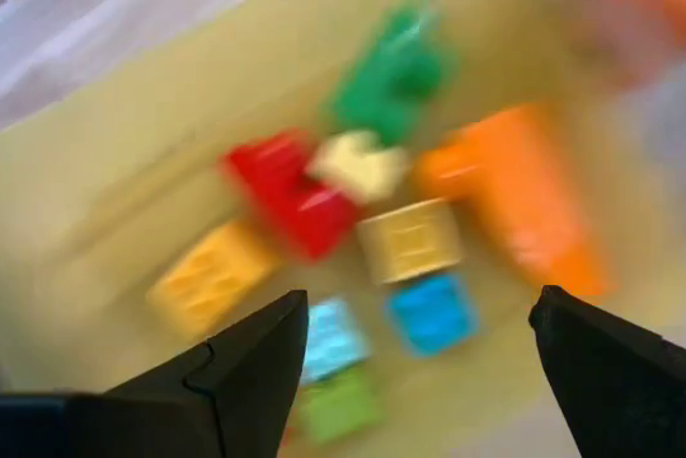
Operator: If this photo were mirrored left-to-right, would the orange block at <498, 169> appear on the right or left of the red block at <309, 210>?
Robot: Left
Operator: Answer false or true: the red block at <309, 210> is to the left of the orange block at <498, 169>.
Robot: True
